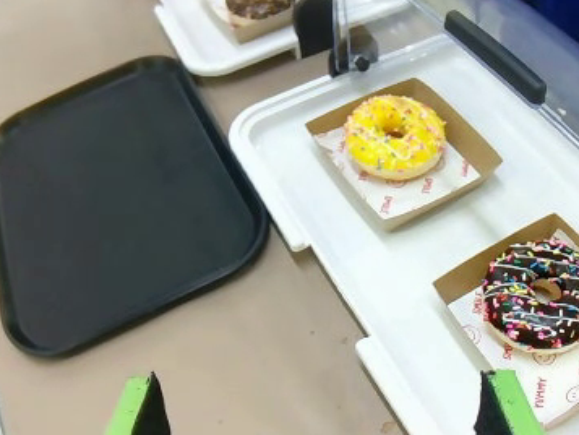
What's the camera's distance to the spot at 64,47? About 76.1 cm.
distance camera the spot at 153,279 About 51.0 cm.
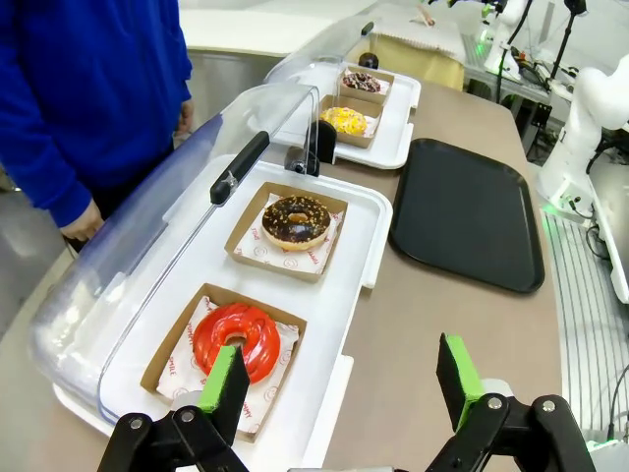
What's the camera's distance to the spot at 261,436? About 31.7 cm.
distance camera the spot at 15,223 About 152.1 cm.
